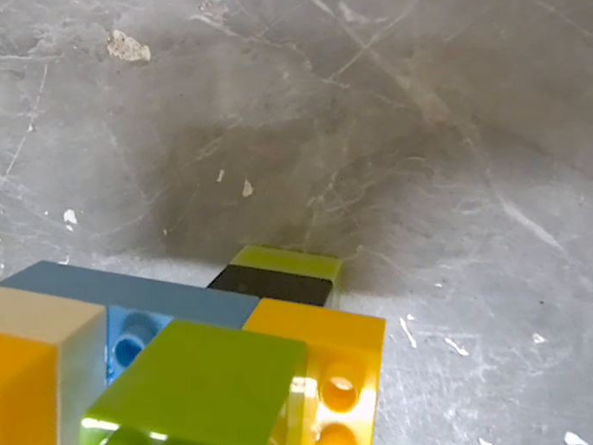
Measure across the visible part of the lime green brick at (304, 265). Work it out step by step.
Real size ≈ 3.3 cm
Edge pixels: (240, 250), (339, 274)
Apparent size = √((339 - 240)² + (274 - 250)²) = 102 px
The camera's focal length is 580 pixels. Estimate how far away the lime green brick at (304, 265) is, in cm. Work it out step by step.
Depth = focal length · real size / apparent size = 580 · 3.3 / 102 = 18.8 cm
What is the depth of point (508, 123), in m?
0.17
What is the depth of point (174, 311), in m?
0.13
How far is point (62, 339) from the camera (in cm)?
11.8
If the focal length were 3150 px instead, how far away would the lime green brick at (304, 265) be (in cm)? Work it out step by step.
Depth = focal length · real size / apparent size = 3150 · 3.3 / 102 = 101.9 cm
